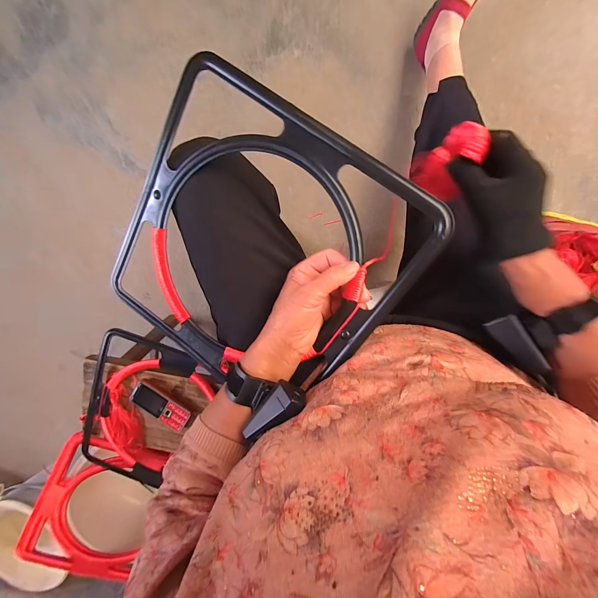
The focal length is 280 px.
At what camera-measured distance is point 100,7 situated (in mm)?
789

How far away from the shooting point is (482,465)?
174 mm

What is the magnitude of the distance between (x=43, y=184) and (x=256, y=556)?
1.208 m

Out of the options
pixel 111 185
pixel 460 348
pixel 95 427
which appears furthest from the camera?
pixel 111 185

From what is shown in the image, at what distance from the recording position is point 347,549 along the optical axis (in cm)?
16.6

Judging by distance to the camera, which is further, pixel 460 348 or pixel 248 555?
pixel 460 348

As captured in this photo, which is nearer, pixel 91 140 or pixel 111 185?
pixel 91 140

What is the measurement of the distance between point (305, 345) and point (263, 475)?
13.4cm

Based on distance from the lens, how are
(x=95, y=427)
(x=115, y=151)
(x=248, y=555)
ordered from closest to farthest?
1. (x=248, y=555)
2. (x=95, y=427)
3. (x=115, y=151)

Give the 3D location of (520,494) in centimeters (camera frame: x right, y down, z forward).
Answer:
(12.7, 11.2, 16.2)

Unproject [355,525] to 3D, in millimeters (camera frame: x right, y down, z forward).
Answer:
(35, 139, 174)

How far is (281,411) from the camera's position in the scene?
0.894 feet

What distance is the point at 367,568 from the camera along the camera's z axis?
0.508 feet

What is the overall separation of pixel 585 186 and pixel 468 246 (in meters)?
0.705

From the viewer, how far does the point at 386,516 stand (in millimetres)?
172

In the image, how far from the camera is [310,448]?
0.222 m

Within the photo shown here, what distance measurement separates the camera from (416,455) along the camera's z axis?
195 mm

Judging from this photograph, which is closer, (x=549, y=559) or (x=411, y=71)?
(x=549, y=559)

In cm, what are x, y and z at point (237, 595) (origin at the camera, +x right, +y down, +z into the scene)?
(-3.8, 18.1, 17.2)

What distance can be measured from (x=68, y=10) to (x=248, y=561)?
1304 mm

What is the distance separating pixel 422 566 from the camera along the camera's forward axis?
143 mm

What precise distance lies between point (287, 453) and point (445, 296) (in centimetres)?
27.7

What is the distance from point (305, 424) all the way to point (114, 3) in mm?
1192
